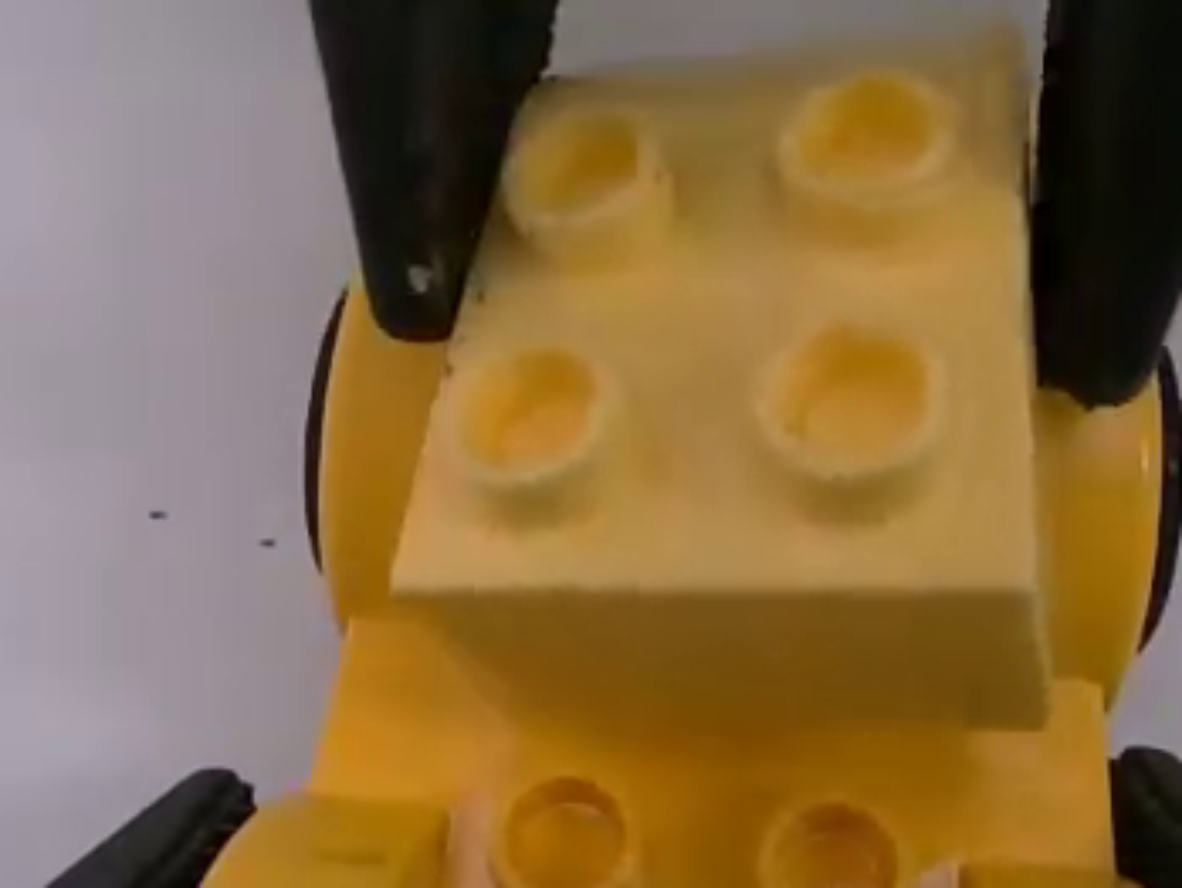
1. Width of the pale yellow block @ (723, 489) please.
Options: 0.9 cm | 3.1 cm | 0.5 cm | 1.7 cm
3.1 cm
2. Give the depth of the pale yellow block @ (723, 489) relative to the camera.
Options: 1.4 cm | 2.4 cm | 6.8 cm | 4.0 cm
6.8 cm
